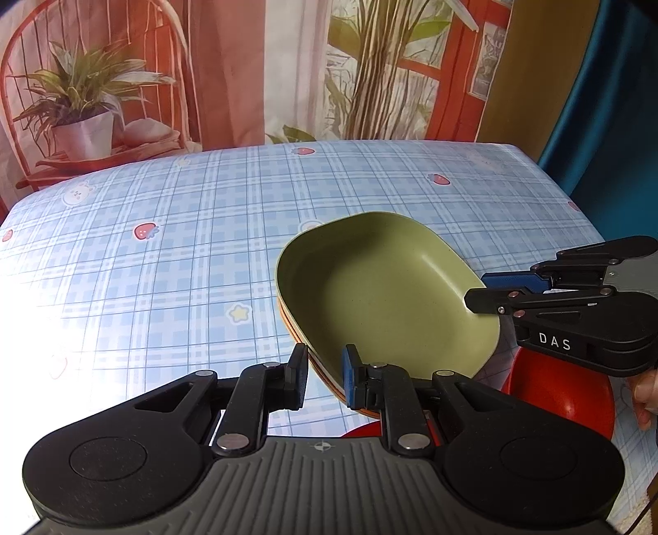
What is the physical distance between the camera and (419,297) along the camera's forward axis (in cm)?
21.2

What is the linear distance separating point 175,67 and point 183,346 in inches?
14.86

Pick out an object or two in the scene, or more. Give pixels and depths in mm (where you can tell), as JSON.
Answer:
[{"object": "table", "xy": [165, 264], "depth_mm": 239}, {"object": "printed curtain", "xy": [247, 70], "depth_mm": 354}, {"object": "red bowl", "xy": [564, 395]}, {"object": "orange plate", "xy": [331, 388]}, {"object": "green plate", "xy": [383, 296], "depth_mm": 209}]

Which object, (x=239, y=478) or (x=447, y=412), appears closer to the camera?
(x=239, y=478)

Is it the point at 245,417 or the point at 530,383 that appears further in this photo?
the point at 530,383

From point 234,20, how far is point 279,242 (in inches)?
12.42

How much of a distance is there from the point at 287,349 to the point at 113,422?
14.7 cm

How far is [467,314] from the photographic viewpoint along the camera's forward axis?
0.20 m

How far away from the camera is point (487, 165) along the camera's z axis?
1.289 ft

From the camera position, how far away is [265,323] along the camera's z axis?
0.21 metres

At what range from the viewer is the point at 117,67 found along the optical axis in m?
0.29

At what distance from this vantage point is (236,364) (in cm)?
19.2

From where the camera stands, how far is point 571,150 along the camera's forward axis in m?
0.45

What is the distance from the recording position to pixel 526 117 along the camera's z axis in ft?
1.45

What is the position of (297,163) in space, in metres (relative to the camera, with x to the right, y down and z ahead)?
(-0.032, -0.131, 0.344)

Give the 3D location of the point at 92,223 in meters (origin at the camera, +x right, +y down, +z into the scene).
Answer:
(-0.254, -0.058, 0.265)

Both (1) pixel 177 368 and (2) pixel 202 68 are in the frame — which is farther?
(2) pixel 202 68

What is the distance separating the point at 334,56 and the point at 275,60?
3.22 inches
